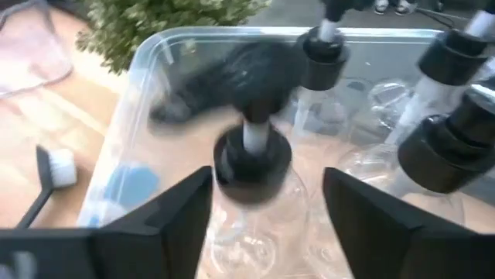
(1) How far off is the green leafy plant from the hand's fingertips?
a) 10.0 centimetres b) 5.5 centimetres c) 18.1 centimetres
Solution: c
(2) Which side would I find the black pump cap seen at (445, 154) on relative to my fingers, left or right?
a) left b) right
Solution: b
(3) camera to the black pump cap seen at (445, 154) distance pls
a) 13.9 centimetres b) 9.8 centimetres c) 19.8 centimetres
Solution: b
